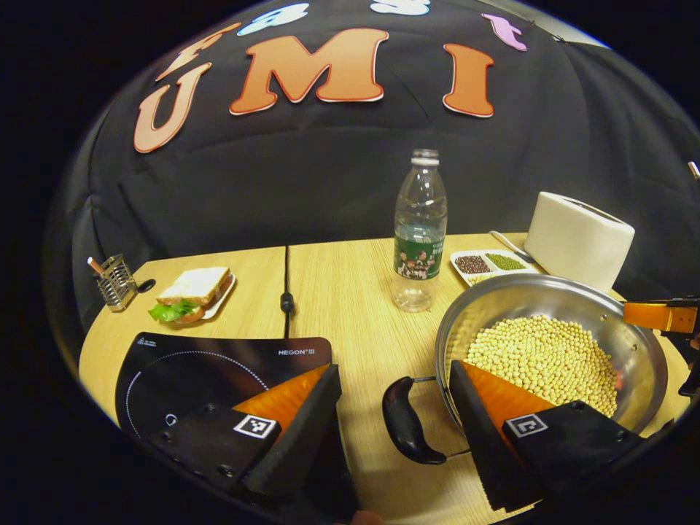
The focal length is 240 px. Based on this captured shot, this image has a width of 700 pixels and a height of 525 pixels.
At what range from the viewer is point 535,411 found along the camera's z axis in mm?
56

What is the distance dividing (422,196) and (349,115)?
1.221ft

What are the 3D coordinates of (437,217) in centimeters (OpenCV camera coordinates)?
(8.3, -5.0, 20.9)

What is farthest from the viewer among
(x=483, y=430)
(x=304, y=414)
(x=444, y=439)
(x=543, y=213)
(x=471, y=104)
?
(x=471, y=104)

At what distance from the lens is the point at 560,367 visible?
136mm

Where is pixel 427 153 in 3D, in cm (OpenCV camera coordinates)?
(6.9, -11.8, 18.9)

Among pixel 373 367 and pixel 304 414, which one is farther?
pixel 373 367

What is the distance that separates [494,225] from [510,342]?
20.23 inches

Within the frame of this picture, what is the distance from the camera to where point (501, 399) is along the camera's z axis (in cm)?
7.6

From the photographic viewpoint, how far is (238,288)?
0.382m

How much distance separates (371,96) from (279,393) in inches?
22.72

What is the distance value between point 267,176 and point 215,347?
428 mm

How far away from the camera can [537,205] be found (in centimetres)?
31.4

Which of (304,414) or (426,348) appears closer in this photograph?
(304,414)

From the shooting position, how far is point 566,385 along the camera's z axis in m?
0.115

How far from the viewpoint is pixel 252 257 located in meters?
0.493

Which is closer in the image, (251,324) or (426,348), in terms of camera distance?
(426,348)

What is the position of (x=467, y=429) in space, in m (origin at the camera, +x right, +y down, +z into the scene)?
(0.052, 0.093, 0.074)

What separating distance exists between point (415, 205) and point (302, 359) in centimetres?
19.1

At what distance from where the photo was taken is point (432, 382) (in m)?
0.184

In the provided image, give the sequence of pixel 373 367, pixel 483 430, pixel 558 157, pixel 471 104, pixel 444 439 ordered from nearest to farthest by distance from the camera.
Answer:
pixel 483 430
pixel 444 439
pixel 373 367
pixel 471 104
pixel 558 157

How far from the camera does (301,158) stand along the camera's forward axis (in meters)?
0.465

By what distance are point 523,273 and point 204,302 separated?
1.387 ft
